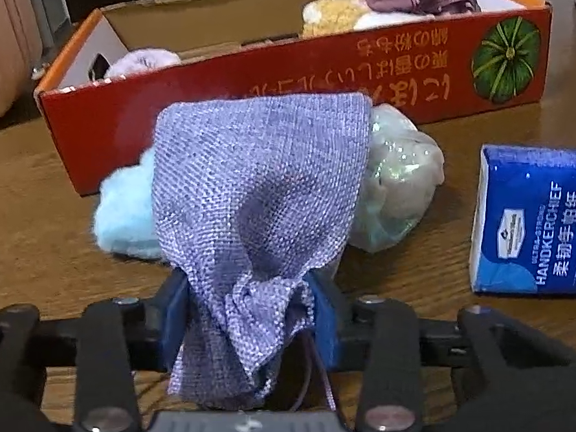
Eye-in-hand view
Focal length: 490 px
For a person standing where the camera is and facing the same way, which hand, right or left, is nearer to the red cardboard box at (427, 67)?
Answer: right
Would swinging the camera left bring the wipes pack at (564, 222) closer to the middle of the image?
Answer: no
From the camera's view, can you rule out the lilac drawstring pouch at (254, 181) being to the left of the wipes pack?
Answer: no
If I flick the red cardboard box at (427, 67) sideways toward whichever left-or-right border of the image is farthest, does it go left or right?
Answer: left
